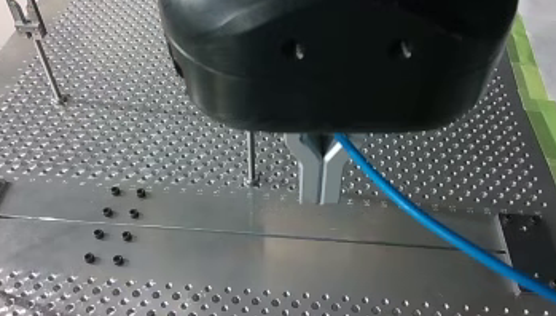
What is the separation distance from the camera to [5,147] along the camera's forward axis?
619 mm

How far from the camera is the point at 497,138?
652 mm

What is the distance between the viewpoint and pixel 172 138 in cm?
63.8

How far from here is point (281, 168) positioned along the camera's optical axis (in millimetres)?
606

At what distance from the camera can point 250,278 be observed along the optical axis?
501mm

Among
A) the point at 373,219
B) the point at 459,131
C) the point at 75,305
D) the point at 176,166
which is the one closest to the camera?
the point at 75,305

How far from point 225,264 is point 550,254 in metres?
0.352

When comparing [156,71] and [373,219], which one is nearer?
[373,219]

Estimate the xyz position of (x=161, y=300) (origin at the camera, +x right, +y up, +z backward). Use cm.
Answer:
(-11.6, -14.2, -48.2)

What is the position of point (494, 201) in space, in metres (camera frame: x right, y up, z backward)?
(0.259, -0.052, -0.579)

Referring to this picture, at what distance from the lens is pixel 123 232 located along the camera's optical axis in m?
0.532

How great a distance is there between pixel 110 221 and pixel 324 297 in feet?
0.823

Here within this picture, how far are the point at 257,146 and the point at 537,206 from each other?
1.141ft

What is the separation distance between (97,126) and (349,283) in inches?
15.23

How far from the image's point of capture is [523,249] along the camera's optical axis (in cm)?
52.8

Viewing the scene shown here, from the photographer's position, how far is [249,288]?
494 millimetres

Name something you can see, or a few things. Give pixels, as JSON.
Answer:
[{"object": "blue cable", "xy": [451, 237]}]

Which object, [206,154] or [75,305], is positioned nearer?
[75,305]
